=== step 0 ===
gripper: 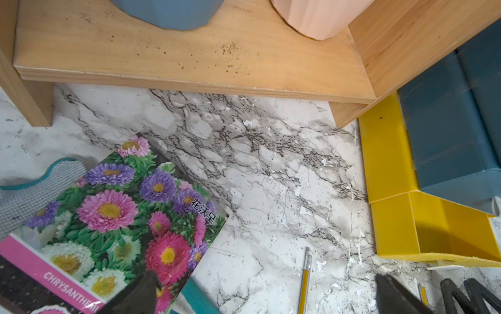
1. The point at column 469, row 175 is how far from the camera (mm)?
212
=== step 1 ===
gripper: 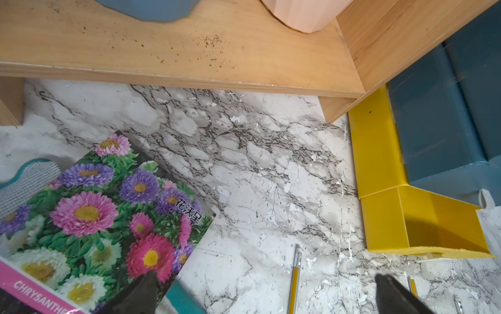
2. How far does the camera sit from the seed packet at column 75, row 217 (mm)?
171
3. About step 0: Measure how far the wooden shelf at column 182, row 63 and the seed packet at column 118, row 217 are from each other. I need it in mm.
123
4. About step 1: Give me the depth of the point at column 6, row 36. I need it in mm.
144
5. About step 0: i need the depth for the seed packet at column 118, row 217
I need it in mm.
184
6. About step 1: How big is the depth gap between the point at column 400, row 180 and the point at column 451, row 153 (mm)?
44
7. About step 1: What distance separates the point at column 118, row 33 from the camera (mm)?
173
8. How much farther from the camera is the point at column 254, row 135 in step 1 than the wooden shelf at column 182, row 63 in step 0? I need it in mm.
94
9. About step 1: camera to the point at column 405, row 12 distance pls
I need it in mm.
237
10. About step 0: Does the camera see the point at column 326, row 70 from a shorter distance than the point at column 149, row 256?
no
